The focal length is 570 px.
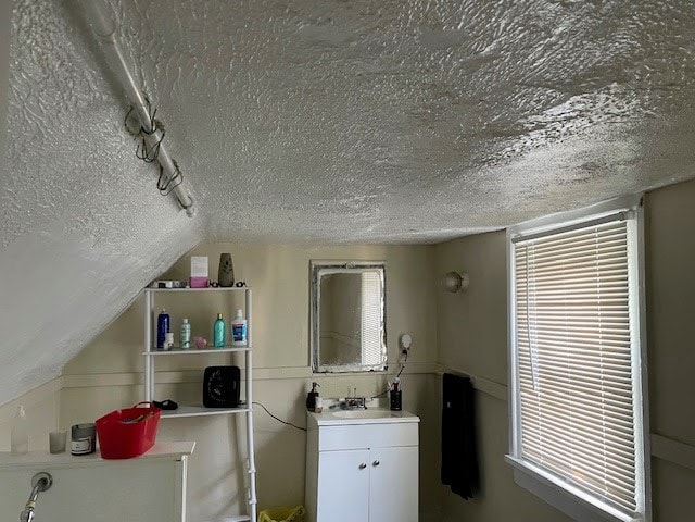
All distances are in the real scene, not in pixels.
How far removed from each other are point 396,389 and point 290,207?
214 cm

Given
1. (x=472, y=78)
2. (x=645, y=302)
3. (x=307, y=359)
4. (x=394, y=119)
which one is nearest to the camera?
(x=472, y=78)

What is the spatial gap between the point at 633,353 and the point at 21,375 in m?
2.38

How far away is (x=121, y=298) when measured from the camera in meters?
2.82

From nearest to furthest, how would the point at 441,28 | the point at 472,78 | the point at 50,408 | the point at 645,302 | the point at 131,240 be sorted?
the point at 441,28 → the point at 472,78 → the point at 131,240 → the point at 645,302 → the point at 50,408

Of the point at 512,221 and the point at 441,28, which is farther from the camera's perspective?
the point at 512,221

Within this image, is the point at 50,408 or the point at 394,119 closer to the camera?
the point at 394,119

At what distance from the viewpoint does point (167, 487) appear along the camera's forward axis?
191 centimetres

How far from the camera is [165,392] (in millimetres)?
3678

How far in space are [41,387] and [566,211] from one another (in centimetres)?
276

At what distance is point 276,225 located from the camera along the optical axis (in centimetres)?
281

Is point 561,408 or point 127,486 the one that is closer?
point 127,486

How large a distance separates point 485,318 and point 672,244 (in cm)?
147

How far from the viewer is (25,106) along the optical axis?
27.6 inches

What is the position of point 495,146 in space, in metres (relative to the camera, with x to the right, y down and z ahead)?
(0.36, -0.28, 1.40)

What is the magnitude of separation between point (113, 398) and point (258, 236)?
1405 millimetres

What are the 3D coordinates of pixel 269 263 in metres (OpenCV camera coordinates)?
(-0.53, 0.02, 3.93)

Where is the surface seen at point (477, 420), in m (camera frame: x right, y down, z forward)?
(0.79, 0.97, 3.47)

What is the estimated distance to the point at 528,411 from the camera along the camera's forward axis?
2.91 meters

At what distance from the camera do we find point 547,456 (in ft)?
9.00

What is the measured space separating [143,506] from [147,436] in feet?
0.73

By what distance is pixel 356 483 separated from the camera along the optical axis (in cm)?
352

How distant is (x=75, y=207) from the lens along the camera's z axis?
1.10 metres
